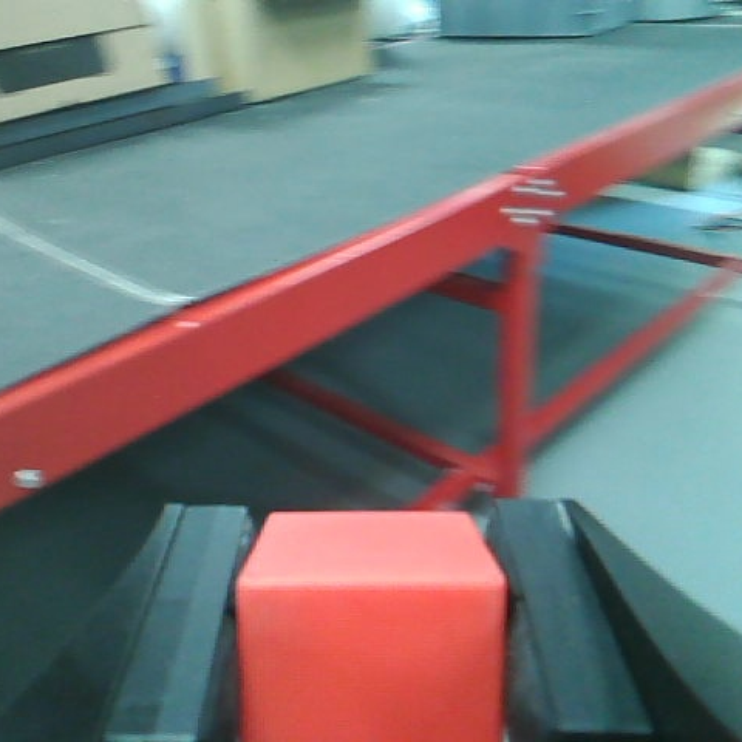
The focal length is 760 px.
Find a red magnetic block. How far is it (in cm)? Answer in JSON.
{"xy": [373, 611], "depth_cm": 9.6}
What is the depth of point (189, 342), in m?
0.792
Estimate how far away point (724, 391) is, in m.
1.927
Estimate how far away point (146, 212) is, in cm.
111.5
